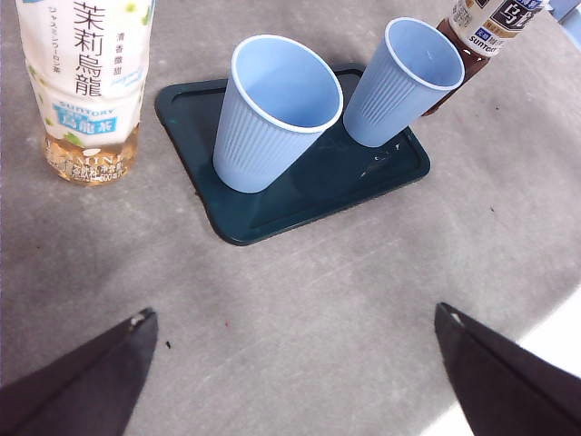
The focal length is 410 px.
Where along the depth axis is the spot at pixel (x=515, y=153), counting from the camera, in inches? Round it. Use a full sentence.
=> The camera sees the spot at pixel (x=515, y=153) at a depth of 22 in.
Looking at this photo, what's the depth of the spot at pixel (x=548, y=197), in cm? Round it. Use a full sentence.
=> The distance from the camera to the spot at pixel (x=548, y=197) is 55 cm.
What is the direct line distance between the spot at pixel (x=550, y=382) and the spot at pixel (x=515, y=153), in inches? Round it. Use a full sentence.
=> Measured point to point, the spot at pixel (x=550, y=382) and the spot at pixel (x=515, y=153) are 22 in apart.
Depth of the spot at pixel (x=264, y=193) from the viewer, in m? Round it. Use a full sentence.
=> The spot at pixel (x=264, y=193) sits 0.37 m from the camera.
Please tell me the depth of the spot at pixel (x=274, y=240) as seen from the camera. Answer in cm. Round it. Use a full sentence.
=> Along the camera's viewing axis, the spot at pixel (x=274, y=240) is 36 cm out.
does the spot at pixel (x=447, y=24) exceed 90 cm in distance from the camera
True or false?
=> False
